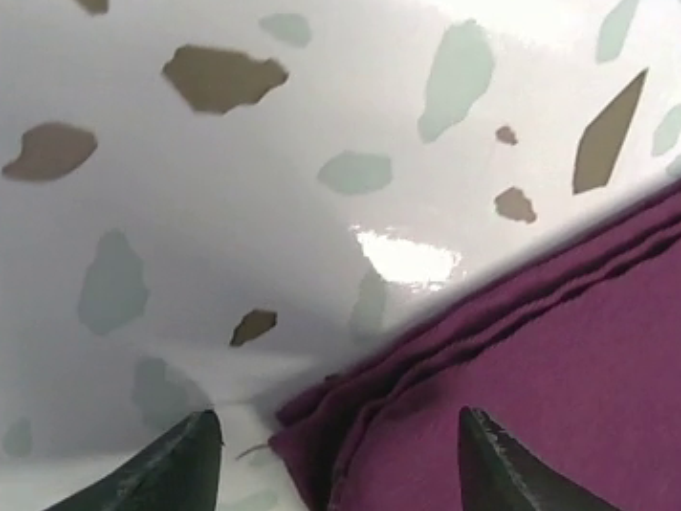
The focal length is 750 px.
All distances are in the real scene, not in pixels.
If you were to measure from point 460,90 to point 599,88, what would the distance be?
0.100 ft

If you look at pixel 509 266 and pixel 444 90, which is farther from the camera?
pixel 509 266

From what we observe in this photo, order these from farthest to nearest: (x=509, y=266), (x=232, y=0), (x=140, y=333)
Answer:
(x=509, y=266)
(x=140, y=333)
(x=232, y=0)

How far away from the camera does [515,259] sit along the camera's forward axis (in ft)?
0.52

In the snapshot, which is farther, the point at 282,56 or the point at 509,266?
the point at 509,266

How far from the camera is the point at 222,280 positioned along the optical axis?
0.454 ft

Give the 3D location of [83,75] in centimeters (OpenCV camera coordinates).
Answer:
(-3.9, -2.7, 11.6)

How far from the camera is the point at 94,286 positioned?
0.430 feet

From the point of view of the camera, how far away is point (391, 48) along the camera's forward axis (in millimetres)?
129

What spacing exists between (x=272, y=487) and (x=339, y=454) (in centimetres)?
1.7

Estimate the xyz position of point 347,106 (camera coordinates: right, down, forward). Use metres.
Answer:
(0.001, -0.026, 0.131)

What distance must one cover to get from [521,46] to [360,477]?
9.8 cm

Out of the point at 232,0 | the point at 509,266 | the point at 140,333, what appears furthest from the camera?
the point at 509,266

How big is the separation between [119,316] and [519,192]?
0.265 ft

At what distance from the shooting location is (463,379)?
0.541ft

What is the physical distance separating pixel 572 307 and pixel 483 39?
0.07 m

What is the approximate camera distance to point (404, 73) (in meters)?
0.13

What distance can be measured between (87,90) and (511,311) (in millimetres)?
97

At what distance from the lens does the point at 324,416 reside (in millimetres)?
158

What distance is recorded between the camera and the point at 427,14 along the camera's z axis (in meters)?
0.13

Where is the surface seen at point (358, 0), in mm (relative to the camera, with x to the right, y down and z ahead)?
(3, -41, 124)

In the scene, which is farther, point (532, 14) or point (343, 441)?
point (343, 441)

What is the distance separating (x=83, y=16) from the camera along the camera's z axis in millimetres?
112
